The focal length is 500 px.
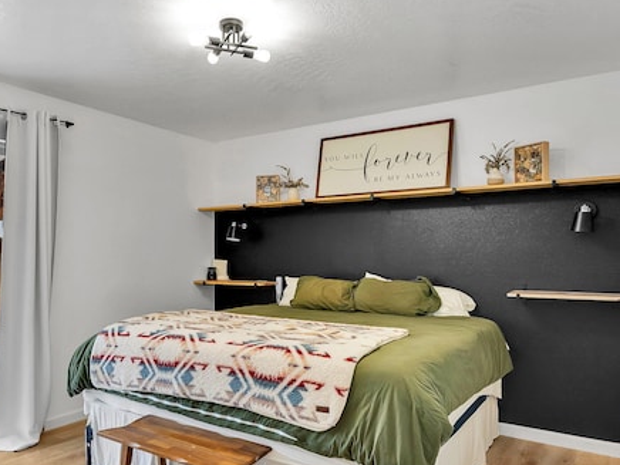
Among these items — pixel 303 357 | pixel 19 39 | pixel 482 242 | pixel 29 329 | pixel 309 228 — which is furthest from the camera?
pixel 309 228

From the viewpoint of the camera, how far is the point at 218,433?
2285mm

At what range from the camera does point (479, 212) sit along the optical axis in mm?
3797

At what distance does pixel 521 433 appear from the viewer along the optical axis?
3554 mm

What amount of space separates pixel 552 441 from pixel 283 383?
2.33 m

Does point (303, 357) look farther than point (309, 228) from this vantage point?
No

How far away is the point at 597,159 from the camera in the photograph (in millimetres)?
3452

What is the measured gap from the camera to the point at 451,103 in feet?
13.0

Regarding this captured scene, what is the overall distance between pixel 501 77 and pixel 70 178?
10.2 feet

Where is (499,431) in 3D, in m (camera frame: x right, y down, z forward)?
(1.33, 1.41, 3.61)

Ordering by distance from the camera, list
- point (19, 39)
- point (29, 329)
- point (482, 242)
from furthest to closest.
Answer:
point (482, 242), point (29, 329), point (19, 39)

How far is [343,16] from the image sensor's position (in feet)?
8.33

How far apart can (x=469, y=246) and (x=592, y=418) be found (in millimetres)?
1350

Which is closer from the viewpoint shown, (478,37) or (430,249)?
(478,37)

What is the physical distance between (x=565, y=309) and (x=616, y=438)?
0.85 metres

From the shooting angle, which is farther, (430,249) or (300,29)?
(430,249)

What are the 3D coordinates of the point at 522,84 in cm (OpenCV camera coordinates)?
(142, -99, 362)

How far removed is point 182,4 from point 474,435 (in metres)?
2.76

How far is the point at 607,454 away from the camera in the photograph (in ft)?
10.8

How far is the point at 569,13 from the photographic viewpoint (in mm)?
2625

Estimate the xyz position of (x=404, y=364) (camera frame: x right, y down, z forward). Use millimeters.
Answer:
(382, 544, 2067)

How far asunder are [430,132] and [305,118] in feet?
3.42

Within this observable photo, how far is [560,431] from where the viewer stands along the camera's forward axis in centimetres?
345
